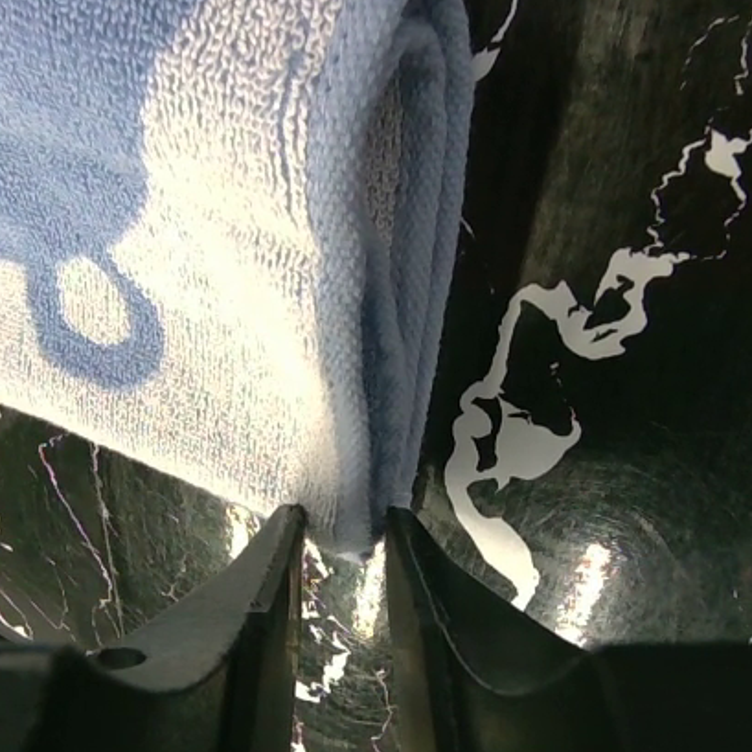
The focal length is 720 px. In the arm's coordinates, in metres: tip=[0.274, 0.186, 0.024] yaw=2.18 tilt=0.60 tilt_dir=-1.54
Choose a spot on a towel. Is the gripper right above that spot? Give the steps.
Towel: at (149, 210)
Spot straight below the gripper: (342, 522)
Offset right in the picture ≈ -0.036 m
Offset up in the picture ≈ 0.062 m
Picture right, in the arm's axes = (cos(yaw), sin(yaw)) = (cos(2.18), sin(2.18)) = (-0.572, 0.820)
Picture up, in the arm's axes = (-sin(yaw), cos(yaw)) = (-0.820, -0.572)
Move = offset right × picture right + offset up × picture up = -0.036 × (-0.572, 0.820) + 0.062 × (-0.820, -0.572) = (-0.030, -0.065) m
New position = tip + move = (0.274, 0.186) + (-0.030, -0.065) = (0.244, 0.121) m
Distance to move = √((-0.030)² + (-0.065)²) = 0.072 m
Lined up (within 0.02 m)? 0.072 ≥ 0.02, so no
